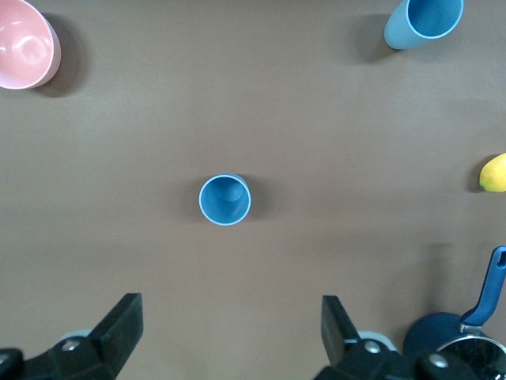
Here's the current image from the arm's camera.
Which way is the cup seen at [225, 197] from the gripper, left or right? To grasp the cup seen at [225, 197], the jaws have to slide left.
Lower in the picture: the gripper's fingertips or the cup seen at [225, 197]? The gripper's fingertips are lower in the picture.
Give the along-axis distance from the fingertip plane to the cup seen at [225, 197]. Counting only the direction the gripper points, the cup seen at [225, 197] is ahead of the jaw tips by 40.3 cm.
